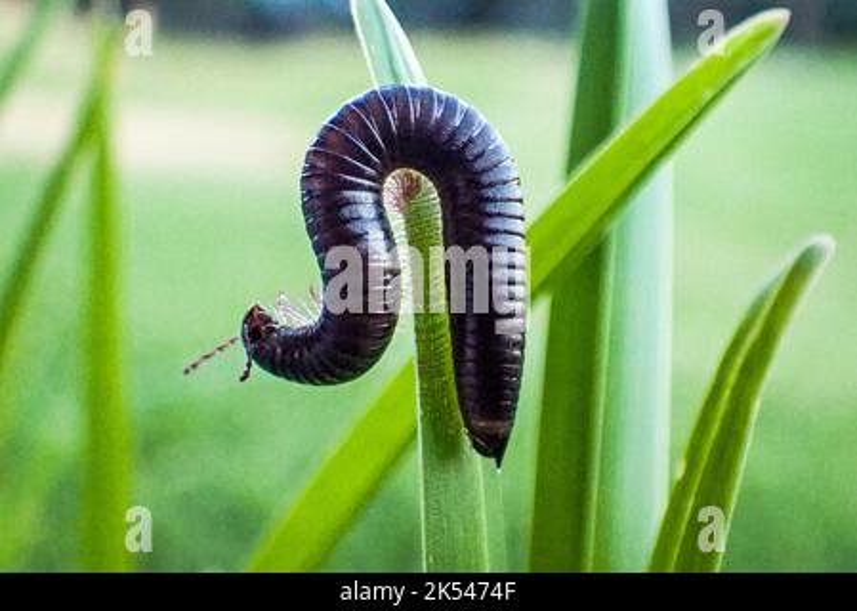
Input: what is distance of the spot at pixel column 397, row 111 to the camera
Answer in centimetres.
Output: 10.0
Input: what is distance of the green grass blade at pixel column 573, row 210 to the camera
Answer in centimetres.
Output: 10.4
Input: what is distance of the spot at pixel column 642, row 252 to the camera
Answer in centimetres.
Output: 11.6
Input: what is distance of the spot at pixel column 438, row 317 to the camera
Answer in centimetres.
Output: 10.3
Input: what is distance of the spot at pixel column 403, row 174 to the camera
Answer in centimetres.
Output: 10.1
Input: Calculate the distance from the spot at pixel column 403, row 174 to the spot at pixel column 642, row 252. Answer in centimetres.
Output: 2.2
